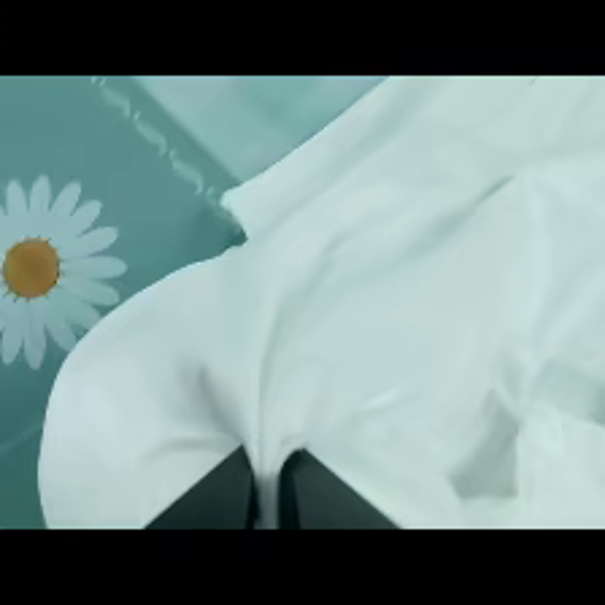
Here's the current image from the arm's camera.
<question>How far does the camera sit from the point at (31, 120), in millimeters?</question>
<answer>approx. 380 mm</answer>
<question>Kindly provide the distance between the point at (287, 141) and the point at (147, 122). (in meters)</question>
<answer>approx. 0.087 m</answer>
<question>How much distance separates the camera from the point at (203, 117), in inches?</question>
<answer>approx. 14.2 in</answer>
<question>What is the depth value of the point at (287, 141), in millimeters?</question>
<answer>approx. 346 mm</answer>
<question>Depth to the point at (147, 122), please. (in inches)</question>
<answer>approx. 14.5 in</answer>
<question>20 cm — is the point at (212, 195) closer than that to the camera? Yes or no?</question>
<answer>no</answer>
